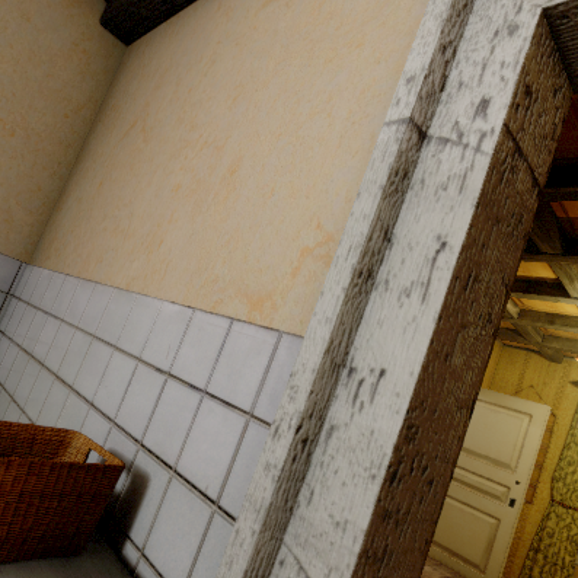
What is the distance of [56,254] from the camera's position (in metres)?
2.21

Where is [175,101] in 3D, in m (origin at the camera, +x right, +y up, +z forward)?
(-0.45, 0.73, 1.88)

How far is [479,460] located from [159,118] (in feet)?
16.9

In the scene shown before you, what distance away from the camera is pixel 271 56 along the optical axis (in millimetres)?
1467

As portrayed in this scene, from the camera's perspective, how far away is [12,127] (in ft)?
7.81

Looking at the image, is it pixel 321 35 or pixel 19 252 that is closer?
pixel 321 35

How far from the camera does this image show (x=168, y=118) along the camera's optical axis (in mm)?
1866

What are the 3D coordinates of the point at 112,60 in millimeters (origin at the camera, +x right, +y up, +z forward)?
(-975, 1254, 2674)

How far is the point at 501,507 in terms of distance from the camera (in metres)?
5.00

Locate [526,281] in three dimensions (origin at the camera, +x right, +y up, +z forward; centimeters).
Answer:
(208, 5, 409)

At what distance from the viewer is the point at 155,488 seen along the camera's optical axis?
1.04 metres

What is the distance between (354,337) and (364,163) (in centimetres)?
39

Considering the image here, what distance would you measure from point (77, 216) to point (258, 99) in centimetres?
120

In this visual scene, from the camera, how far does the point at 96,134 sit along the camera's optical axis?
8.14 feet

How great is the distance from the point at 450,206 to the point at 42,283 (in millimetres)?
1984

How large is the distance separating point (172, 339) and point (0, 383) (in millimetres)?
1312

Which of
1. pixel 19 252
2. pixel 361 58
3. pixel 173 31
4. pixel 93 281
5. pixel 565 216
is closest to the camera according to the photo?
pixel 361 58

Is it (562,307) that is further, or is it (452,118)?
(562,307)

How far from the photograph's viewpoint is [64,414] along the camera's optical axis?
1505 mm

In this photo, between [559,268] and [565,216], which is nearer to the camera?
[565,216]

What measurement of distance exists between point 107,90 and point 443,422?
2.63 meters

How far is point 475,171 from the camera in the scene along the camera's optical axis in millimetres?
790

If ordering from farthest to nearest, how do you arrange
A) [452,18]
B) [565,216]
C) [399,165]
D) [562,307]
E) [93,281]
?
[562,307]
[565,216]
[93,281]
[452,18]
[399,165]
